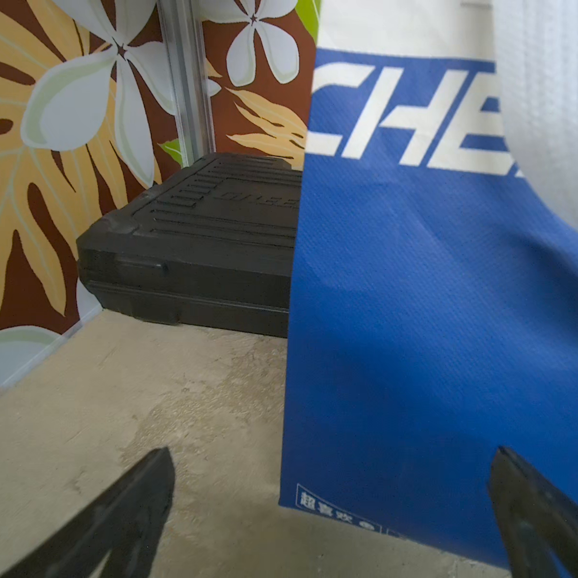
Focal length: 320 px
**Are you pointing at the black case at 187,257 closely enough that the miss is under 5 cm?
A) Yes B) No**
B) No

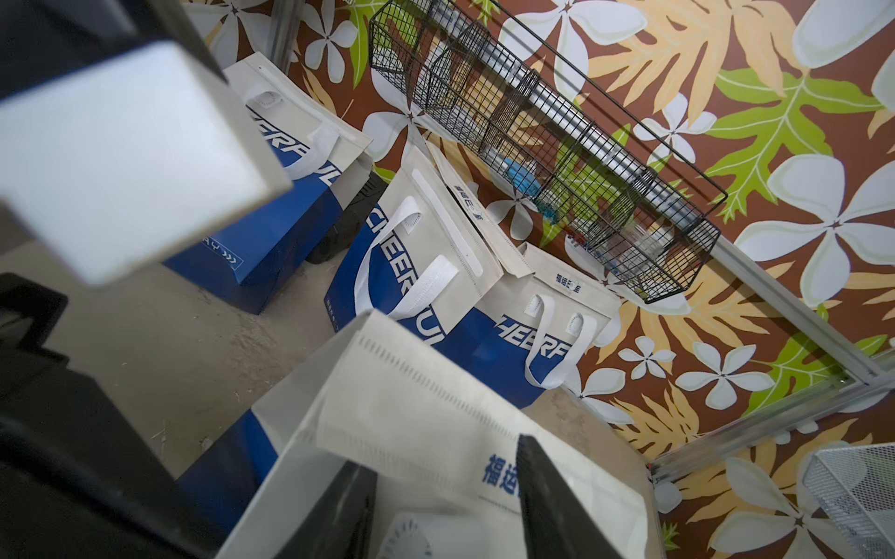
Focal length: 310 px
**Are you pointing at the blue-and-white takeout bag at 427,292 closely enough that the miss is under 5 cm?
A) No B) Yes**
A) No

